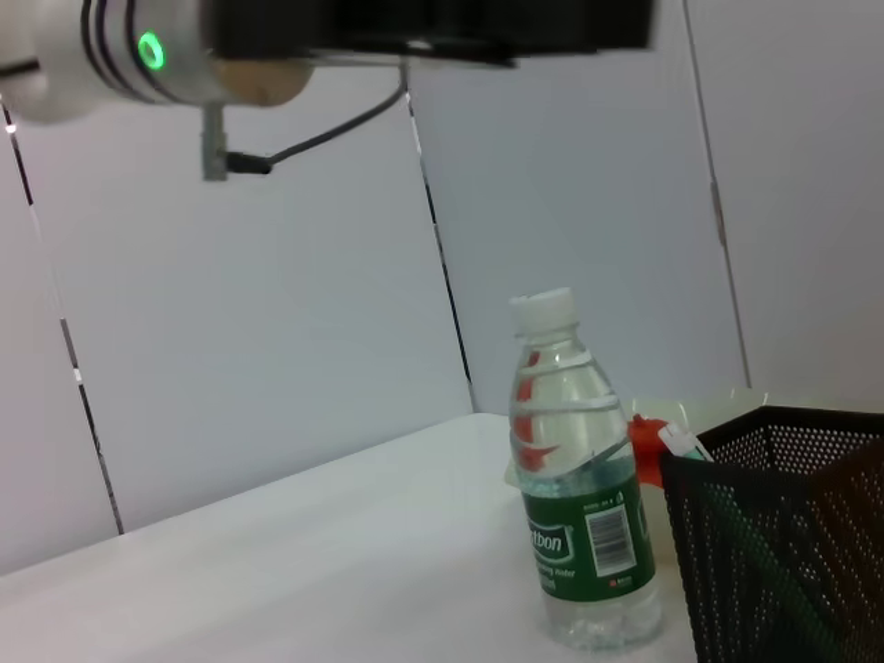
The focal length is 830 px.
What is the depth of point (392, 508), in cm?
70.7
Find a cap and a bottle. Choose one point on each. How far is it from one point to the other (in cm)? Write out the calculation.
Cap: pixel (547, 311), depth ≈ 40.4 cm
Bottle: pixel (572, 449), depth ≈ 40.1 cm
Offset across the image ≈ 6.7 cm
Depth offset = 40.4 - 40.1 = 0.3 cm
Total distance = √(offset across the image² + depth offset²) = √(6.7² + 0.3²) = 6.7 cm
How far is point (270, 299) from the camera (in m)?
0.890
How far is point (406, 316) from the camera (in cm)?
95.7
